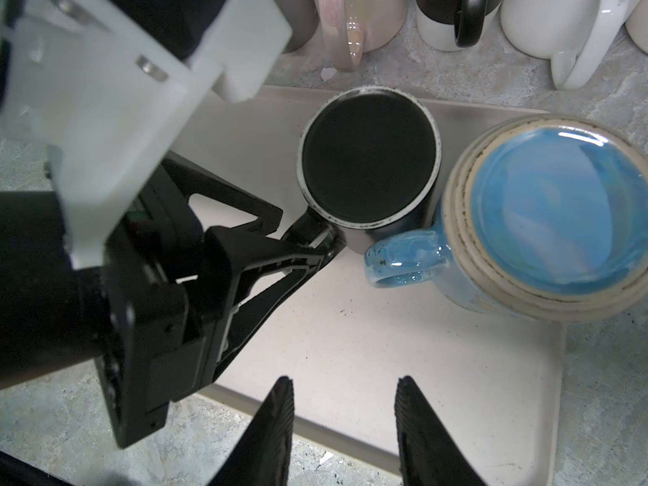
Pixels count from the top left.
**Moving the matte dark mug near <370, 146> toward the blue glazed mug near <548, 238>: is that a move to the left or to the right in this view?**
Right

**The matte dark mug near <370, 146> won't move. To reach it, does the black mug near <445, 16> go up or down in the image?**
Down

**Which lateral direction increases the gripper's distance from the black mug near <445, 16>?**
Left

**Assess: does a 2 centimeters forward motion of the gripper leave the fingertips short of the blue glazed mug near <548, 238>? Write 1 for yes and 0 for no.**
1

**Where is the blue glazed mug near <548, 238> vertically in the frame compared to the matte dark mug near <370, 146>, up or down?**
Down

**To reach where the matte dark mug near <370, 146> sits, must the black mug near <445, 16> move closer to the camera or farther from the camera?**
Closer

